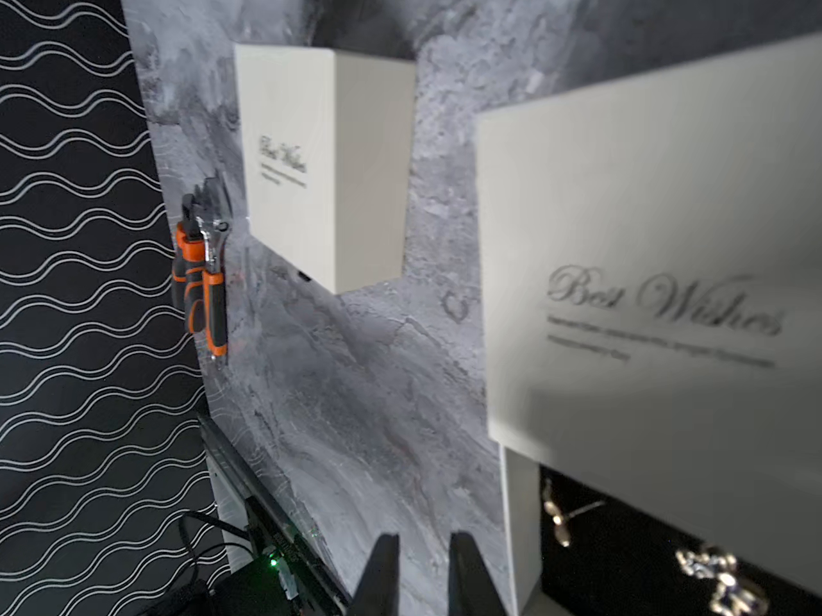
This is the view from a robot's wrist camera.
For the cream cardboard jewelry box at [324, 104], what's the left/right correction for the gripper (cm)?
left: 3.6 centimeters

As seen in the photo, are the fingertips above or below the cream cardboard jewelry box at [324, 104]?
below

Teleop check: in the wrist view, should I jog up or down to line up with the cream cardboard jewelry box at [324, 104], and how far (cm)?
up: 8.2 centimeters

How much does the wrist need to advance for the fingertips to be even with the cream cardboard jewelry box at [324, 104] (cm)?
9.5 centimeters

